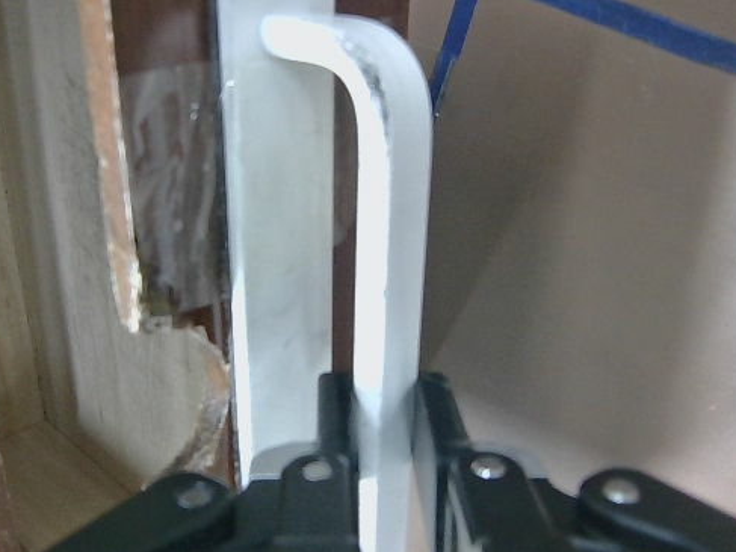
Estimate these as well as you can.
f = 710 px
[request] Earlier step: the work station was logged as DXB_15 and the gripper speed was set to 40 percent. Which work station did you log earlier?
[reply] DXB_15
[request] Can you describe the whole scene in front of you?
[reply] A pale, bent handle-like bar runs between my dark gripper fingers, in front of a flat whitish strip on a dark brown surface. On the left there is a broken, ragged edge with a wooden recess behind it. On the right is a plain beige-grey surface with strips of blue near the top.
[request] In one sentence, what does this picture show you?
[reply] It shows a pale curved bar between dark gripper fingers, with damaged brown material and a wooden recess on the left and a plain beige-grey surface on the right.
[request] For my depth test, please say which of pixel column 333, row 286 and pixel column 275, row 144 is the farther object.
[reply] pixel column 333, row 286
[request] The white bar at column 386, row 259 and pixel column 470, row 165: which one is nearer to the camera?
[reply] white bar at column 386, row 259
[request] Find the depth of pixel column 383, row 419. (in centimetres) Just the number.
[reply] 14
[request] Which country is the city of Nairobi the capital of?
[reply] Nairobi is the capital of Kenya.
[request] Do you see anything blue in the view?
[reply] Yes, there are blue strips near the top right.
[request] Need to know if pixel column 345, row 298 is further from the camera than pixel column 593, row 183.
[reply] no
